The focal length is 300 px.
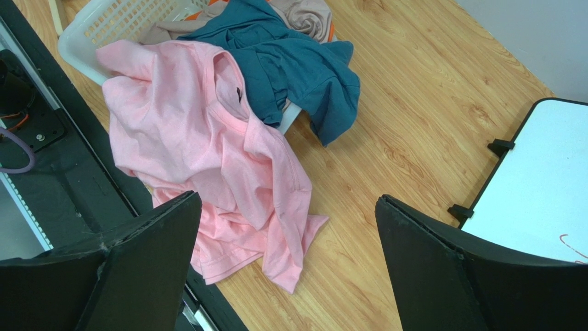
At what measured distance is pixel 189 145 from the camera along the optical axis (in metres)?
0.37

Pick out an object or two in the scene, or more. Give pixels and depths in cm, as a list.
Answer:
- t-shirt (200, 138): 37.7 cm

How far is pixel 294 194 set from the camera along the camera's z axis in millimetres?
409

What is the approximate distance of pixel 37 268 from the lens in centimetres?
5.3

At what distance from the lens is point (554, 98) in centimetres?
51.9

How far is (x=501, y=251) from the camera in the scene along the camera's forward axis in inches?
3.02

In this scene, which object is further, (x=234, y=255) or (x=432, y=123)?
(x=432, y=123)

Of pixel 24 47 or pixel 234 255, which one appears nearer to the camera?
pixel 234 255

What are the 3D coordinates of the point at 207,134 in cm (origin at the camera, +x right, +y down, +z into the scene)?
(-10.6, -3.9, 38.3)

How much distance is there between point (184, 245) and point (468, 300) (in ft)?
0.34

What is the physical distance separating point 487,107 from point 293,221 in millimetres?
435

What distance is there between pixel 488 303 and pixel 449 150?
1.733ft

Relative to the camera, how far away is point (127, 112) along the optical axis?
15.15 inches

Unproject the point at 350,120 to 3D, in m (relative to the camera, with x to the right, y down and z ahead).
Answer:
(0.087, -0.064, 0.428)

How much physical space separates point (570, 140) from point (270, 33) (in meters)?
0.50

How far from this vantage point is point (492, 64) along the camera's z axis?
0.58 meters

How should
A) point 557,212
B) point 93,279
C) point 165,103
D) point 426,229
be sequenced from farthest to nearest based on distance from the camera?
point 557,212 > point 165,103 > point 426,229 > point 93,279

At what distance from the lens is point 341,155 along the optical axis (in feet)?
1.69
